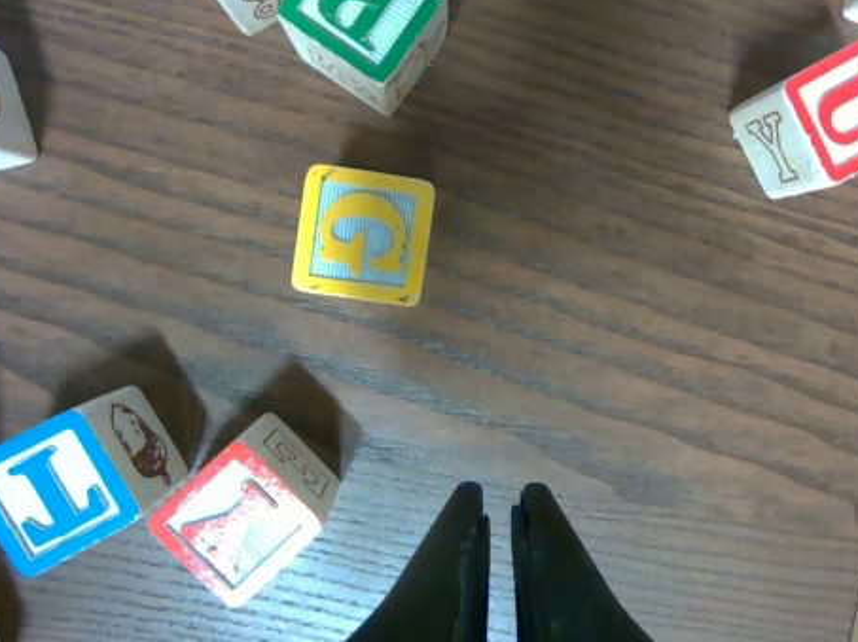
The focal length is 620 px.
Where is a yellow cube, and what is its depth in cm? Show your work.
Location: (366, 209)
Edge pixels: (300, 226), (426, 243)
Size in the image = √((426 - 300)² + (243 - 226)²) = 127 px
True size ≈ 2.9 cm
Distance = focal length · true size / size in the image = 620 · 2.9 / 127 = 14.2 cm
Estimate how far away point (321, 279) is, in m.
0.14
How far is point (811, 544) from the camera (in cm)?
19.3
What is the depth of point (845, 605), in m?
0.20
